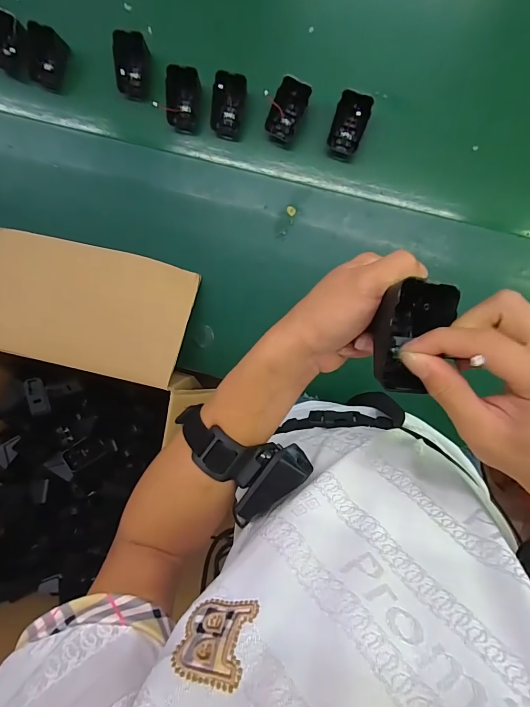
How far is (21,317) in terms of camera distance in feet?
1.944

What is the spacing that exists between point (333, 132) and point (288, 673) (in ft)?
1.827

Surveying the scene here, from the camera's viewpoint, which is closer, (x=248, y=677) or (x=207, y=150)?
(x=248, y=677)

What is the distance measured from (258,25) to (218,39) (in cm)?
5.9

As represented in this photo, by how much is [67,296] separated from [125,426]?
25.7 centimetres

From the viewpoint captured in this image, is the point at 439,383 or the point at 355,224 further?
the point at 355,224

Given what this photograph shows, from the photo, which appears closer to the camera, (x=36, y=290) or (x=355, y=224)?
(x=355, y=224)

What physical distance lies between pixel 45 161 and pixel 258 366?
1.714 feet

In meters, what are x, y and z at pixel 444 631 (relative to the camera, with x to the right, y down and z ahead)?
(0.095, 0.147, 0.198)

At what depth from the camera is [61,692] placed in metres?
0.184

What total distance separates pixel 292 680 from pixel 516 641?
12.2 centimetres

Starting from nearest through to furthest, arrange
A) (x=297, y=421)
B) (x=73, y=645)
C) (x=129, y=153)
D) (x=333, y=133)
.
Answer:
(x=73, y=645) → (x=297, y=421) → (x=333, y=133) → (x=129, y=153)

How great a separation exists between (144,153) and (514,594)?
643 millimetres

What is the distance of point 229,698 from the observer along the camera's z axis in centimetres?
16.2

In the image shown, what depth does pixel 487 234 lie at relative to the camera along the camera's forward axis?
1.694 feet

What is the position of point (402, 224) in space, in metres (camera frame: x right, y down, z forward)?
(0.187, -0.176, 0.513)

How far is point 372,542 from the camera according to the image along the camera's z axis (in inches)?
9.54

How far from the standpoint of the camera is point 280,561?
0.223 meters

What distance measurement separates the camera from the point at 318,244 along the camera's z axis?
1.744 ft

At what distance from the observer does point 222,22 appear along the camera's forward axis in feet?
1.754

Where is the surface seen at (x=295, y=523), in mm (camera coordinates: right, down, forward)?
(20, 113, 248)

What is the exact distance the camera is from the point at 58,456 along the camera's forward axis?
0.684 metres

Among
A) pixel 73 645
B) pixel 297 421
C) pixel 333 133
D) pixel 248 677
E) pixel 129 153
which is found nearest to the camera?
pixel 248 677
